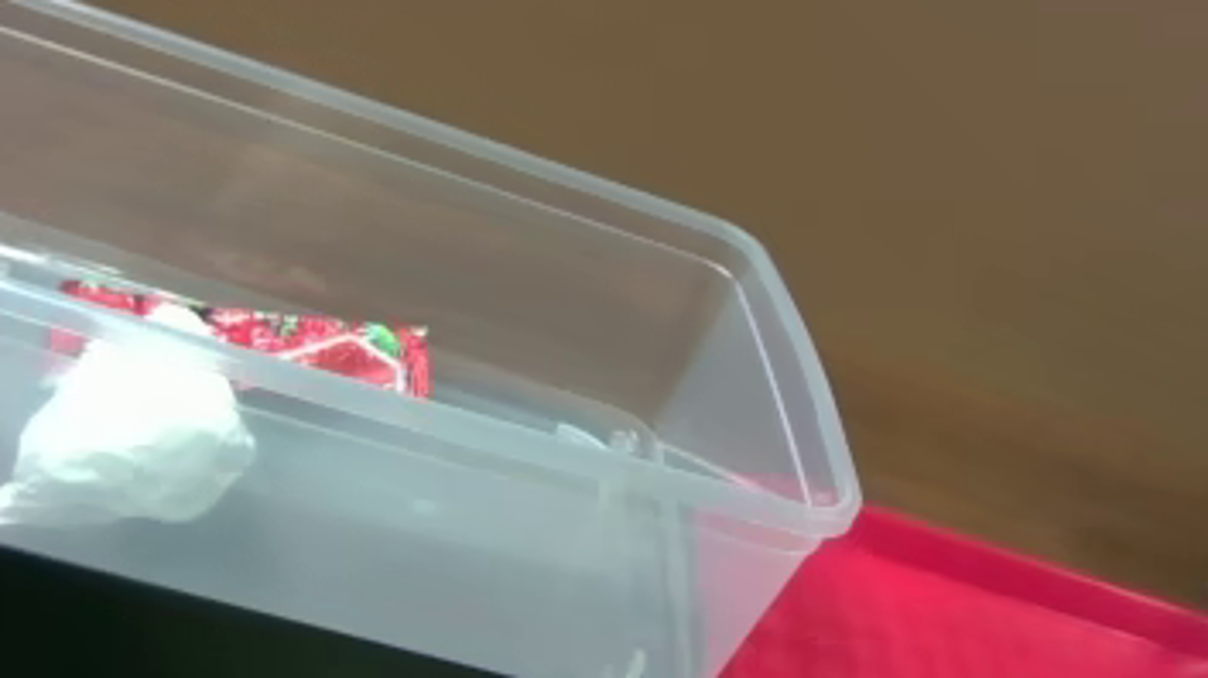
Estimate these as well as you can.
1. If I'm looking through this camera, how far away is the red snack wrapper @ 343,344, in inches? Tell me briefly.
16.5 inches.
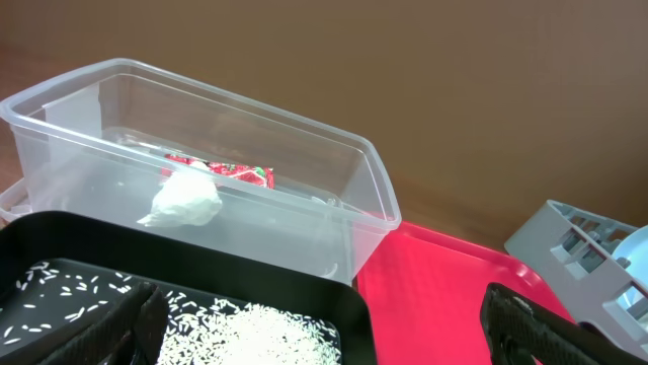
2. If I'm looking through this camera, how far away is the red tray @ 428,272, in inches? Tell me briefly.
16.2 inches.
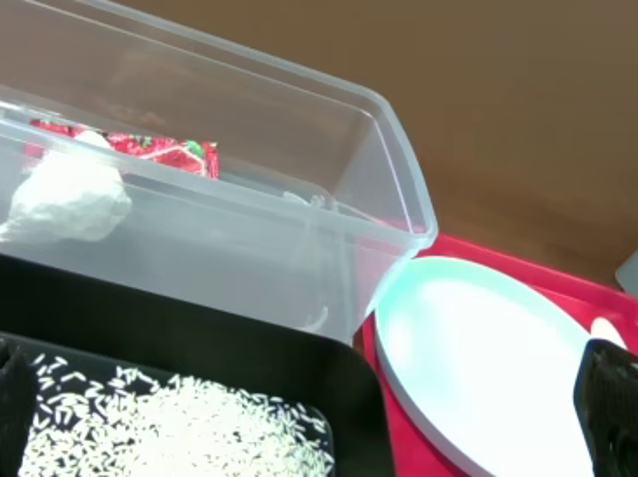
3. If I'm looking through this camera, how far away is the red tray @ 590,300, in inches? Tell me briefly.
19.0 inches.
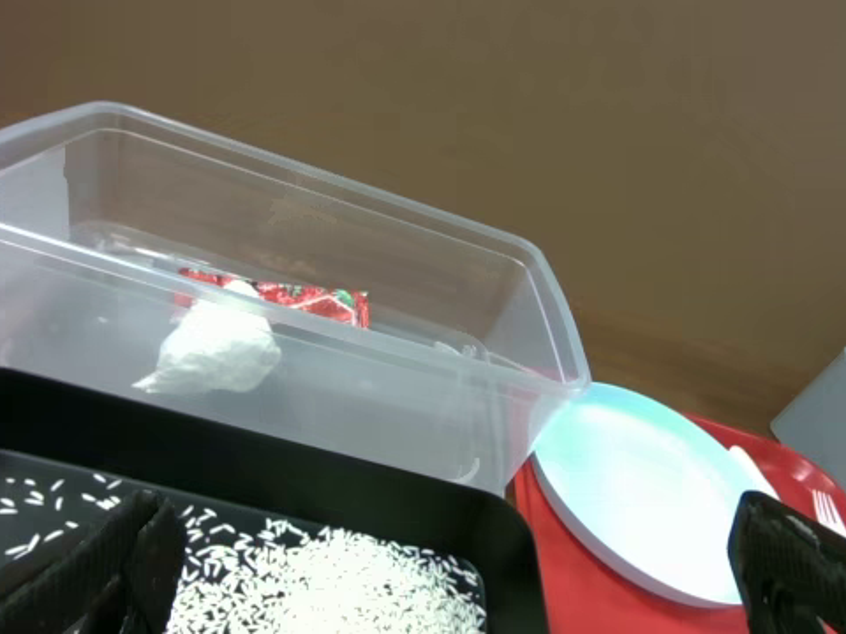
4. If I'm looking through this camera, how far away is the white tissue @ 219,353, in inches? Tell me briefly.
10.1 inches.
